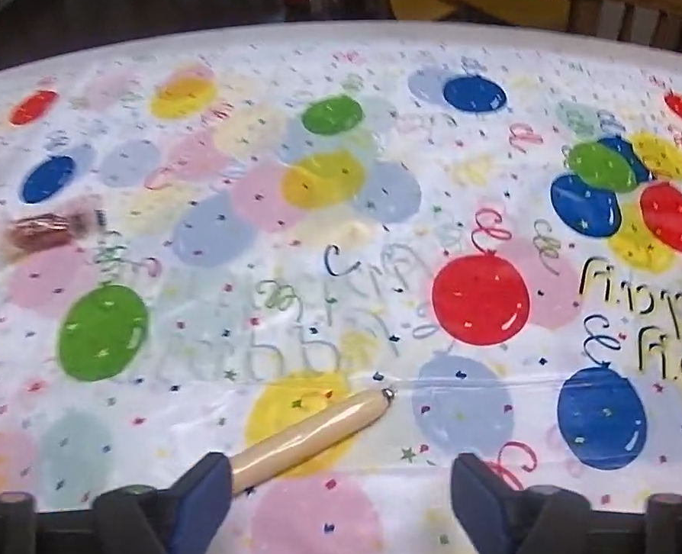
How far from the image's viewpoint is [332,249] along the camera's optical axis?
0.26m

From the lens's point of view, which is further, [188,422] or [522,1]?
[522,1]

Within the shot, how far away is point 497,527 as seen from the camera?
0.09 metres

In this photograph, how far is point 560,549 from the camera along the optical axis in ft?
0.23

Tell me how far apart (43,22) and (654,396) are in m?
3.19

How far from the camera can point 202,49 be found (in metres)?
0.41

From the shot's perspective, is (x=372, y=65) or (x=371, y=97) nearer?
(x=371, y=97)

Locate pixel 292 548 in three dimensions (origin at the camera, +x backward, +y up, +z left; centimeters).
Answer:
(-16.9, -8.7, 1.6)

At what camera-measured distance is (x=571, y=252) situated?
0.843 feet

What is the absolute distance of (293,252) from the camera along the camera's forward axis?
25.9 centimetres

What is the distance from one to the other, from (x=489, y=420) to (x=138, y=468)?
0.425 feet

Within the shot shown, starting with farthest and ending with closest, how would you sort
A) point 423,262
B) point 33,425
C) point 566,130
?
point 566,130, point 423,262, point 33,425

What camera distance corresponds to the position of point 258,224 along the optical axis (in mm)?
273

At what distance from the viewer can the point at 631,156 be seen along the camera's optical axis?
0.32 meters

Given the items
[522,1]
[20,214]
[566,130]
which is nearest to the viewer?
[20,214]

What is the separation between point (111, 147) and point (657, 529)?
341 mm

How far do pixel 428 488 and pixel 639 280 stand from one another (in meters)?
0.15

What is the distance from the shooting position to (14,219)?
28.7 centimetres

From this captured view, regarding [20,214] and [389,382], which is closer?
[389,382]

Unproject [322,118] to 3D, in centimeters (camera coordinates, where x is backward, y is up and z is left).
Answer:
(-33.6, 9.6, 1.1)

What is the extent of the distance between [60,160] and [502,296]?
271mm

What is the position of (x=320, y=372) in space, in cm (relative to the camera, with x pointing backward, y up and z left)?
(-21.5, -3.6, 0.8)

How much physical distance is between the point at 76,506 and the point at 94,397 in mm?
47
